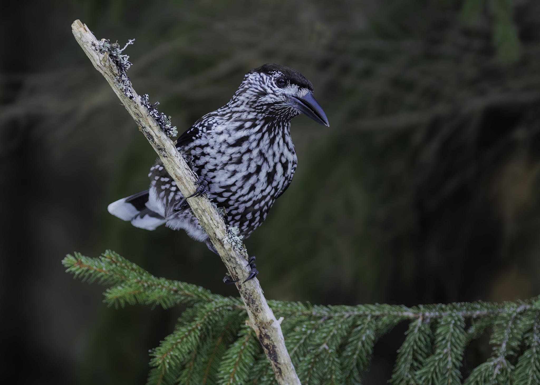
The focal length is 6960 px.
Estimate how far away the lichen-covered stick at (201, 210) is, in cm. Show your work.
Edge pixels: (82, 22), (298, 384)
True span ≈ 40.1 cm
Span in the image = sqrt((298 - 82)^2 + (384 - 22)^2) = 422 px
Distance from the camera = focal length * true span / span in the image = 6960 * 40.1 / 422 = 661.4 cm
